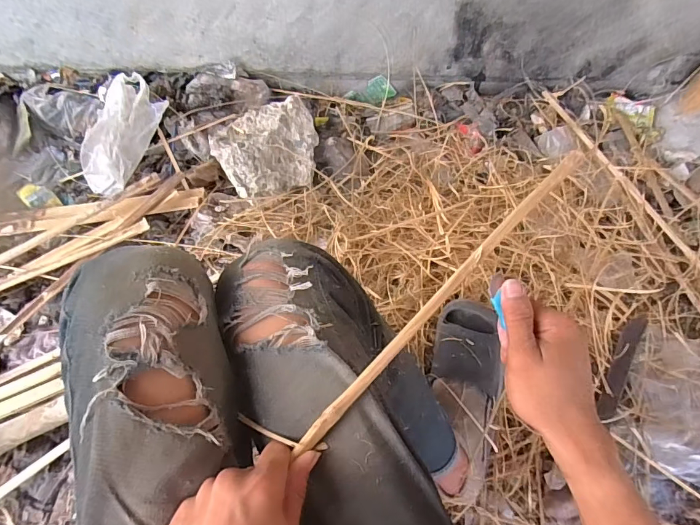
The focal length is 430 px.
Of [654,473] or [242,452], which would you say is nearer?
[242,452]

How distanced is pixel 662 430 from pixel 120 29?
1.302m

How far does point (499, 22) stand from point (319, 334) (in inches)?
34.13

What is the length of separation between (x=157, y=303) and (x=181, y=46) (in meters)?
0.832

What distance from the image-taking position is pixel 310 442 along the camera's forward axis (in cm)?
33.1

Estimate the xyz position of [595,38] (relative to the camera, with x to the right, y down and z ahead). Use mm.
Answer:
(549, -501, 952)

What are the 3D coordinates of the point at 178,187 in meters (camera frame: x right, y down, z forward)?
(-0.354, -0.156, 0.879)

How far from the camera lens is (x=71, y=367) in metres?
0.327

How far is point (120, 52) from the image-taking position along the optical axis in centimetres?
94.5

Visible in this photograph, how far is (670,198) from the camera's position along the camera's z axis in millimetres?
982

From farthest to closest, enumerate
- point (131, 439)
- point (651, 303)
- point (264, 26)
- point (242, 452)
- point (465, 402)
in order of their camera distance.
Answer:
point (264, 26) > point (651, 303) > point (465, 402) > point (242, 452) > point (131, 439)

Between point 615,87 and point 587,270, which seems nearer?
point 587,270

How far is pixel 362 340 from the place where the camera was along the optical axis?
0.399 m

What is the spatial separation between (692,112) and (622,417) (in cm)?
77.0

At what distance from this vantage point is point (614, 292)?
0.819 meters

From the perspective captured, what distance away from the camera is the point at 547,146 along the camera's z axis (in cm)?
99.7

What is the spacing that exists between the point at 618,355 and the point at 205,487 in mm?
754

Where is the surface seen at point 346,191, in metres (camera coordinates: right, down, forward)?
(-0.007, -0.152, 0.910)

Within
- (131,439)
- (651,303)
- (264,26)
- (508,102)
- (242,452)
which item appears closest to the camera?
(131,439)

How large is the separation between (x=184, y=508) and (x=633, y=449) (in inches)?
28.56

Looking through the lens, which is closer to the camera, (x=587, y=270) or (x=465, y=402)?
(x=465, y=402)

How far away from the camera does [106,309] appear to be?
313 mm

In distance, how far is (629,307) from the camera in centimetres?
81.2
